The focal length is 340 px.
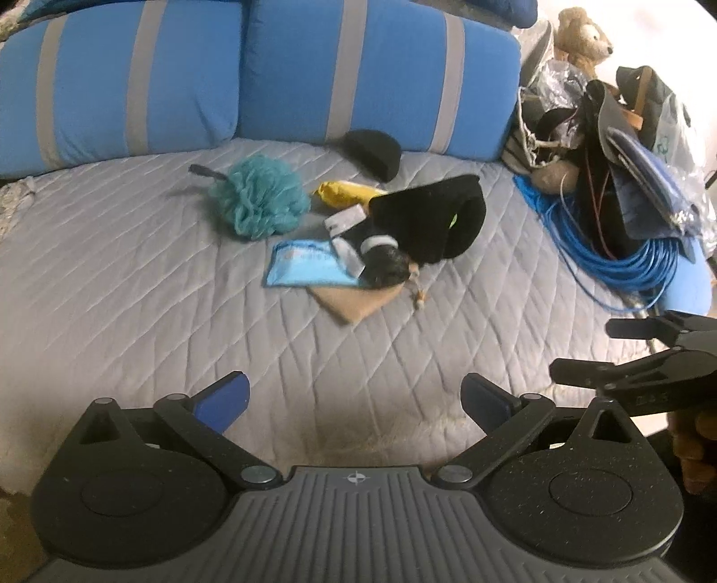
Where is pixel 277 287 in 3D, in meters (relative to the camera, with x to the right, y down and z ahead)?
(-0.090, -0.012, 0.378)

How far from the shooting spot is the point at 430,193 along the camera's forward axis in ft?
1.143

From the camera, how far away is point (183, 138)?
0.509 meters

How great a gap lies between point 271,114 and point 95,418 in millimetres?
618

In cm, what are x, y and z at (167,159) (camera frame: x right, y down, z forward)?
(-35.0, -25.8, 51.1)

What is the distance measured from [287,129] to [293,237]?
0.913ft

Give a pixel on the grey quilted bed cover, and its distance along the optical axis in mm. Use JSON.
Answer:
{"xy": [134, 278], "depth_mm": 343}

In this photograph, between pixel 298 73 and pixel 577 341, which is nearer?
pixel 577 341

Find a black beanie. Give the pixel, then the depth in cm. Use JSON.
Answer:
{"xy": [374, 150], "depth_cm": 55.2}

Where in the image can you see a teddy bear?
(582, 38)

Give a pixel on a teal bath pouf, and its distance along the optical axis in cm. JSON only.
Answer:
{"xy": [260, 197], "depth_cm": 36.8}

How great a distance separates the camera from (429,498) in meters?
0.052

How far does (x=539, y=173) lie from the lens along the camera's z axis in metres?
0.633

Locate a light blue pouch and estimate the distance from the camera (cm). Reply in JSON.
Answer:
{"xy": [309, 265], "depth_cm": 38.5}

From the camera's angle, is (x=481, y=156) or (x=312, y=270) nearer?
(x=312, y=270)

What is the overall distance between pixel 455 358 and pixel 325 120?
0.486m

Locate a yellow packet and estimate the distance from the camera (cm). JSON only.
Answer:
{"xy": [345, 192], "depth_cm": 44.3}

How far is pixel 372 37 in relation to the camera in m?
0.478

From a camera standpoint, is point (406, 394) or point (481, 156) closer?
point (406, 394)

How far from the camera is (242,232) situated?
0.378 metres

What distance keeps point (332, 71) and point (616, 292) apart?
690 mm

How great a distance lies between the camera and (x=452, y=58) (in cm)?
52.3

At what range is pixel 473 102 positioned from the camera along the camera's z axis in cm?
58.6
